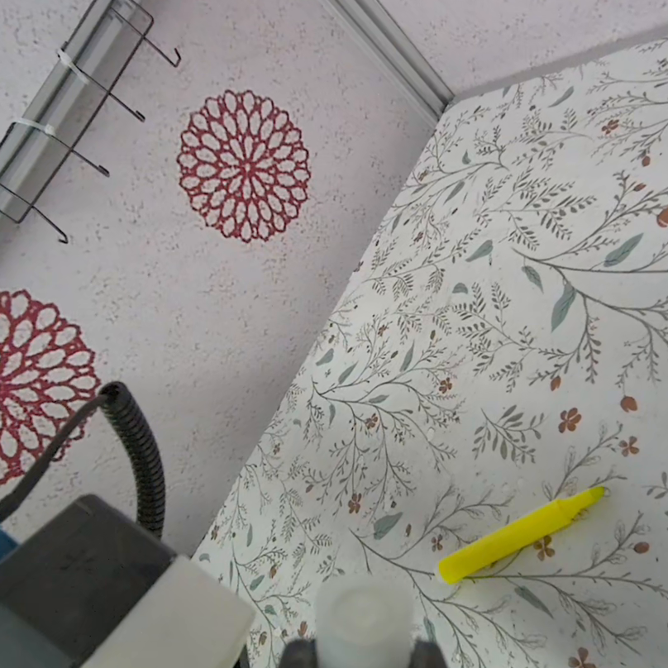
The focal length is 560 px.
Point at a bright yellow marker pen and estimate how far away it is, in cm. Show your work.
Location: (554, 513)
Opposite edges: (440, 575), (605, 490)
Apparent size = √((605 − 440)² + (575 − 490)²) = 186 px
True size ≈ 11.8 cm
Depth = focal length × true size / apparent size = 560 × 11.8 / 186 = 35.5 cm
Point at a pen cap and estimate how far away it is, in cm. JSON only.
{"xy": [366, 607], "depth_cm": 8.8}
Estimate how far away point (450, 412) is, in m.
0.459
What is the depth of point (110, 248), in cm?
64.6
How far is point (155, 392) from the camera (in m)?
0.701
